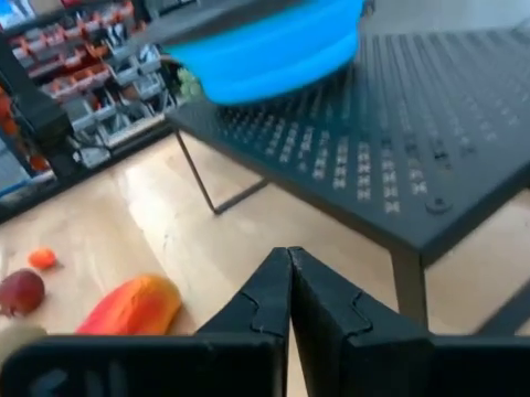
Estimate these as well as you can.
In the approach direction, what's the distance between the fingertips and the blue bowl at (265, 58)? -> 17.3 centimetres
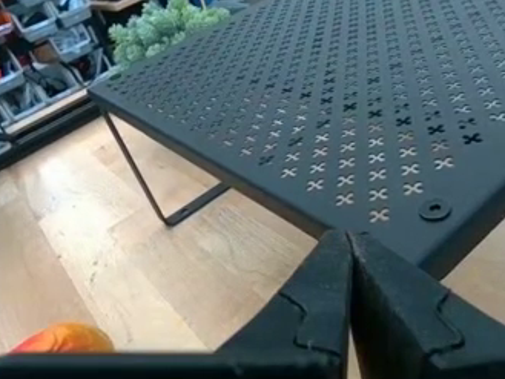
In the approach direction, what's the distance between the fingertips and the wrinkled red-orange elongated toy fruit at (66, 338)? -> 13.7 centimetres
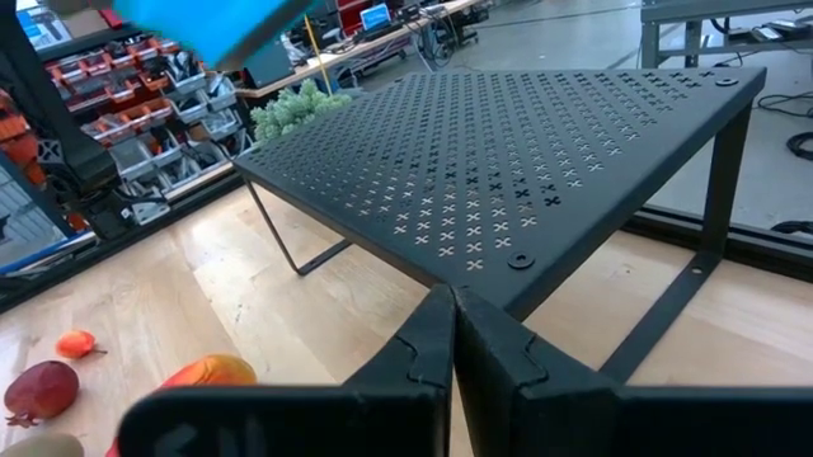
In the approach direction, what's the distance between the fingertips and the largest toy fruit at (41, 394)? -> 17.9 centimetres
